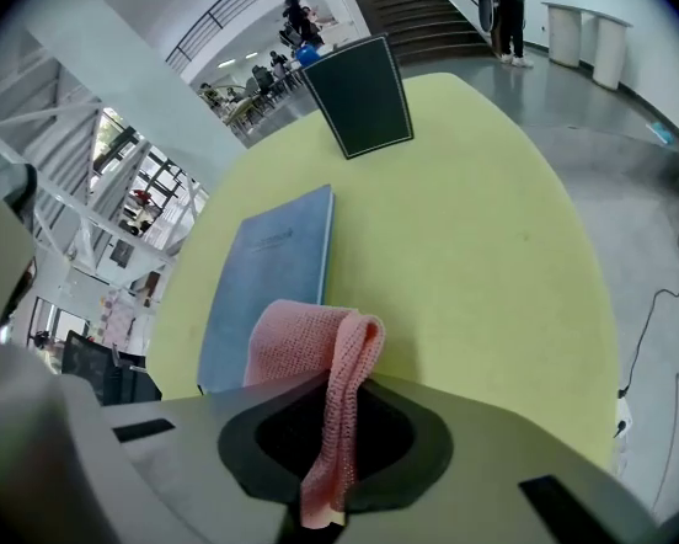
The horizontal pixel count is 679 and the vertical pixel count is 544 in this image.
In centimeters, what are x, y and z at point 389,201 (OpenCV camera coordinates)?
(4.5, -6.4, 16.1)

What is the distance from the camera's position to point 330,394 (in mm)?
82

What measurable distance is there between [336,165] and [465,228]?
17.6cm

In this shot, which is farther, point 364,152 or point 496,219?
point 364,152

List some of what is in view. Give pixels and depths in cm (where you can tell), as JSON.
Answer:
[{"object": "pink cloth", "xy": [314, 352], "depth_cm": 11.2}, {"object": "blue notebook", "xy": [267, 278], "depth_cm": 17.5}, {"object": "black pen box", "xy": [364, 95]}]

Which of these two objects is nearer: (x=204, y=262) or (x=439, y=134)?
(x=439, y=134)

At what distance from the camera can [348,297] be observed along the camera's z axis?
0.453ft

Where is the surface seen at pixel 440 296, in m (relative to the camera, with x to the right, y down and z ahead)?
(0.064, 0.015, 0.109)

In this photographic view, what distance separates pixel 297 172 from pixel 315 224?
5.59 inches

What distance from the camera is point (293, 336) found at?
11.6cm

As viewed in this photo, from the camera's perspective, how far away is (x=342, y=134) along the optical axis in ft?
0.610

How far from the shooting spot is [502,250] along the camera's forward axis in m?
0.101

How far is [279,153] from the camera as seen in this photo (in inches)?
13.02

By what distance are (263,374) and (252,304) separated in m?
0.074

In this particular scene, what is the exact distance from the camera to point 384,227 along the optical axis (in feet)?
0.496

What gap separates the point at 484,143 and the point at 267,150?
41.9 cm

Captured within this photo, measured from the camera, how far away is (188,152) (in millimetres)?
677

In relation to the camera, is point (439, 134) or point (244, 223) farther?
point (244, 223)
